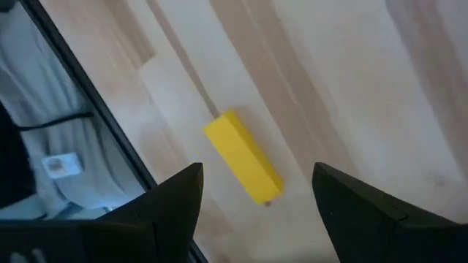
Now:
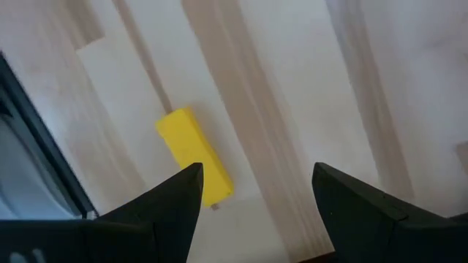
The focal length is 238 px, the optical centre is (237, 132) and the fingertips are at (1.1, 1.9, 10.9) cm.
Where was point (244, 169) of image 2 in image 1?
[293, 168]
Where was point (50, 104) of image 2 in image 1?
[124, 115]
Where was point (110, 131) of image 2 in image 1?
[170, 136]
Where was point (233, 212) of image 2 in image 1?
[285, 209]
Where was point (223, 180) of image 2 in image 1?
[271, 179]
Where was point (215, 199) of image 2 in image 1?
[265, 197]
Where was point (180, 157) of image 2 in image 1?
[228, 159]
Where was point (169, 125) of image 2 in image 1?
[215, 130]
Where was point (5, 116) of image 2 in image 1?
[94, 123]
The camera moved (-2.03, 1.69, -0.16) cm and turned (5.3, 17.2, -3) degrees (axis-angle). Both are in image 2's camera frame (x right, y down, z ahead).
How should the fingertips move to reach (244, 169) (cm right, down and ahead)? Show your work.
In image 1: (293, 168)
Lens distortion: small
With the camera's turn undone = (293, 168) rotated by (-5.3, -17.2, 3) degrees = (218, 191)
Parallax in x = 218 − 244 = -26 px
Pixels from centre = 218 − 237 = -19 px
Depth = (focal length × move right − pixels from centre × move ahead) ÷ parallax = (238 × (-2.03) − (-19) × (-0.16)) ÷ (-26) = (-483.14 − 3.04) ÷ (-26) = -486.18 ÷ (-26) = 18.7 cm
Right of the camera = (x − centre x) × depth ÷ focal length = (244 − 237) × 18.7 ÷ 238 = 0.6 cm
Down from the camera = (y − centre y) × depth ÷ focal length = (169 − 132) × 18.7 ÷ 238 = 2.9 cm
From the fingertips = (right, down, depth) − fingertips = (0.6, 2.9, 18.7) − (1.1, 1.9, 10.9) = (-0.5, 1.0, 7.8) cm
Between the fingers? no
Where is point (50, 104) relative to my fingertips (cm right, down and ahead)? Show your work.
In image 1: (124, 115)
Lens distortion: small
With the camera's turn undone = (124, 115) rotated by (-5.3, -17.2, 3) degrees = (20, 127)
Parallax in x = 20 − 50 = -30 px
Pixels from centre = 20 − 237 = -217 px
Depth = (focal length × move right − pixels from centre × move ahead) ÷ parallax = (238 × (-2.03) − (-217) × (-0.16)) ÷ (-30) = (-483.14 − 34.72) ÷ (-30) = -517.86 ÷ (-30) = 17.3 cm
Right of the camera ≈ -13.8 cm
Down from the camera ≈ -2.1 cm
From the fingertips = (right, down, depth) − fingertips = (-13.8, -2.1, 17.3) − (1.1, 1.9, 10.9) = (-14.9, -4.0, 6.4) cm
Between the fingers? no
